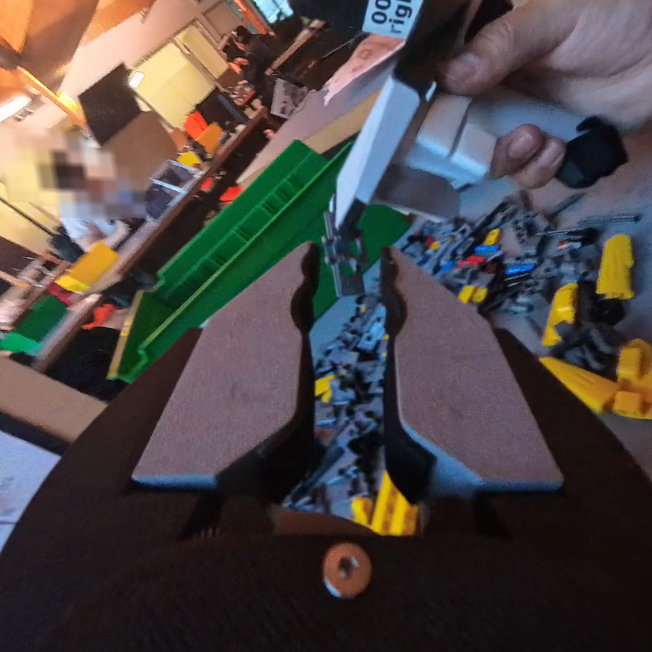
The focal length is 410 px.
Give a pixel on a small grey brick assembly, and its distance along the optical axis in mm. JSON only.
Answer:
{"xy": [343, 261], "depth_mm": 159}

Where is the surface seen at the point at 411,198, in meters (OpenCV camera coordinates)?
(0.043, -0.065, 0.194)

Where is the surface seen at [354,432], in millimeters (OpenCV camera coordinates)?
(20, 64, 263)

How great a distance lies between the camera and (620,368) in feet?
0.562

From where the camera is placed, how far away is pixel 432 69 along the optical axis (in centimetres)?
15.4

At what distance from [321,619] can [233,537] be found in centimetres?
1.6

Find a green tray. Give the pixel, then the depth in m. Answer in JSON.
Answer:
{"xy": [234, 264], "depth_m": 0.337}

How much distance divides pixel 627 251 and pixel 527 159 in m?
0.071

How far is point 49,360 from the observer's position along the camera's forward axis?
1414mm

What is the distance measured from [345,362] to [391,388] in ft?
0.732

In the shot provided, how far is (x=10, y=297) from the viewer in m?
4.089

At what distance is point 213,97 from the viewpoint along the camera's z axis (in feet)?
12.706

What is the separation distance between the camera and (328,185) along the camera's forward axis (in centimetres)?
33.1

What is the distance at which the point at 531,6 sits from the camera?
15.8 centimetres

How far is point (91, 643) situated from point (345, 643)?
0.090ft

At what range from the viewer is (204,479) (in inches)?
2.67
